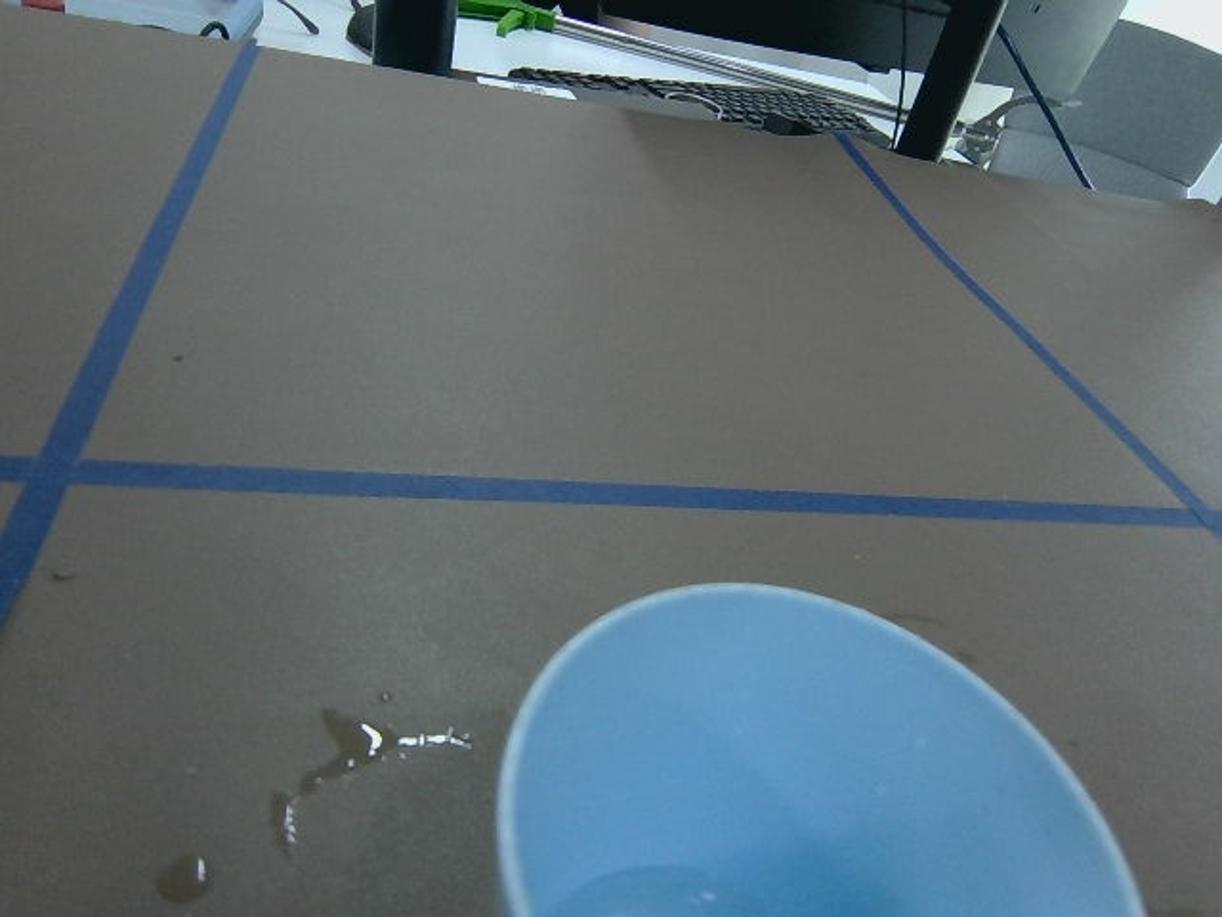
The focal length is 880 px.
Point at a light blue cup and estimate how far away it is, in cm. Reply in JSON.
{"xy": [732, 749], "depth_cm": 16.1}
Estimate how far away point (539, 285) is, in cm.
37.4
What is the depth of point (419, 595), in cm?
22.7
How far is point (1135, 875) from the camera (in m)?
0.21
